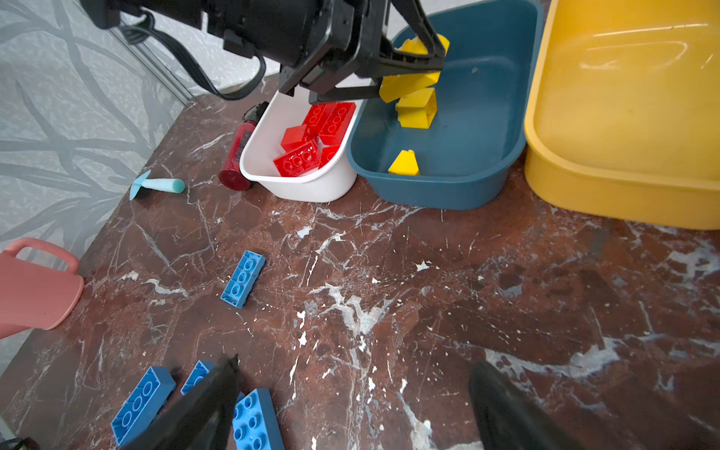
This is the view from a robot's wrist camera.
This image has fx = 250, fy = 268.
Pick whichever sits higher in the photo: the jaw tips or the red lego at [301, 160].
the red lego at [301, 160]
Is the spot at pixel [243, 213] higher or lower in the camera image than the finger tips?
higher
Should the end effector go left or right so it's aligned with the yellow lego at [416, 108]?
right
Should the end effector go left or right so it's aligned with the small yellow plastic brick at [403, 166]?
right
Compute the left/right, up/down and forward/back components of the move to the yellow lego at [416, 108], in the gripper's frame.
8.3 cm to the right; 6.9 cm up; 27.0 cm forward
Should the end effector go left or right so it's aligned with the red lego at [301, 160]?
left
